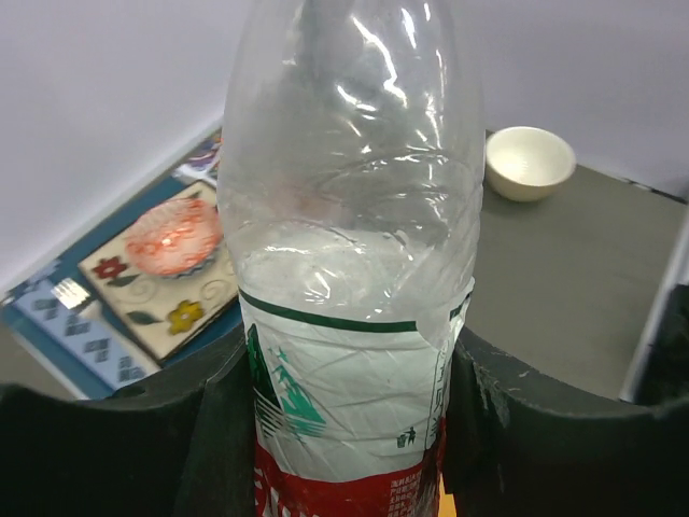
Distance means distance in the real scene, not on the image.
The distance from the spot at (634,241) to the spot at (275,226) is 62 centimetres.
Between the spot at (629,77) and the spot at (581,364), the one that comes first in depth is the spot at (581,364).
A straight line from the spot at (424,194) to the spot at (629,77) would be 66 centimetres long.
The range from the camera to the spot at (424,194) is 8 centimetres.
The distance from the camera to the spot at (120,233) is 60 centimetres.
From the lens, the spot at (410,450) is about 9 centimetres away.
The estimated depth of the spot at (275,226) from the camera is 8 centimetres.
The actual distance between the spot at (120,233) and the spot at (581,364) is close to 62 centimetres.
